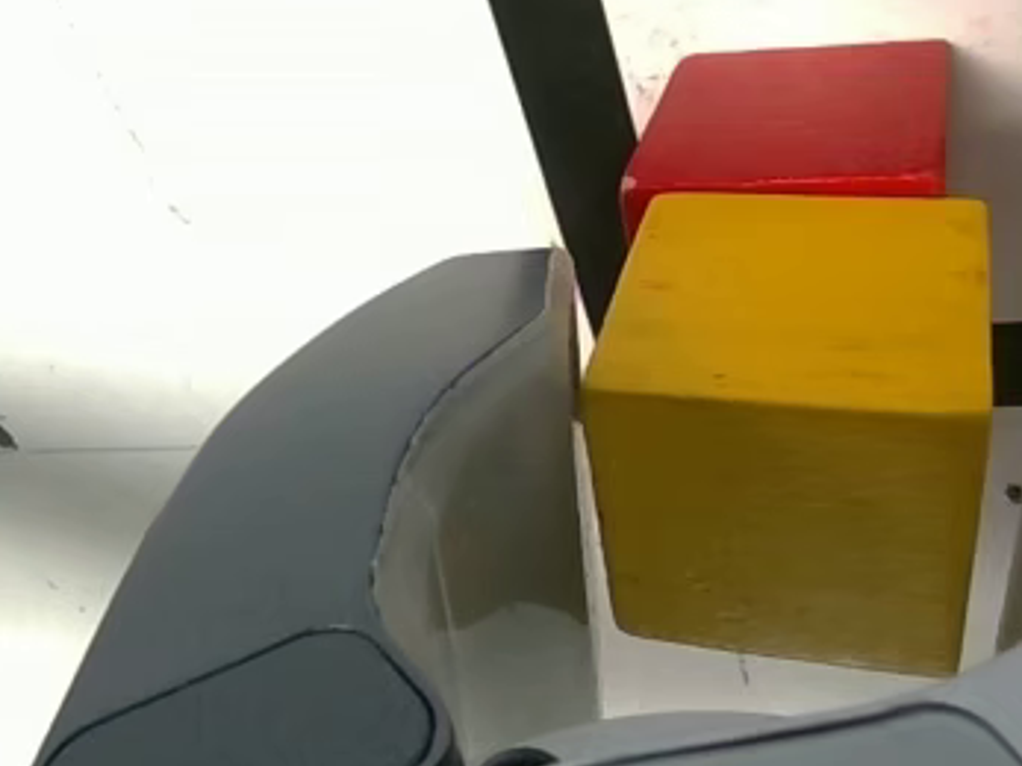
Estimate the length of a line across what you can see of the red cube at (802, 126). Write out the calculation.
True size ~ 4.1 cm
Edges: (637, 147), (950, 108)
Apparent size = sqrt((950 - 637)**2 + (147 - 108)**2) = 315 px
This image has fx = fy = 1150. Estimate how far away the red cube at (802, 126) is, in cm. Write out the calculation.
Distance from the camera = focal length * true size / apparent size = 1150 * 4.1 / 315 = 15.0 cm
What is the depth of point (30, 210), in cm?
23.5
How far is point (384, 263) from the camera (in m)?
0.219
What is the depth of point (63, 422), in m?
0.277
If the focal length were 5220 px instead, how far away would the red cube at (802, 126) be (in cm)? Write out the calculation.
Distance from the camera = focal length * true size / apparent size = 5220 * 4.1 / 315 = 67.9 cm
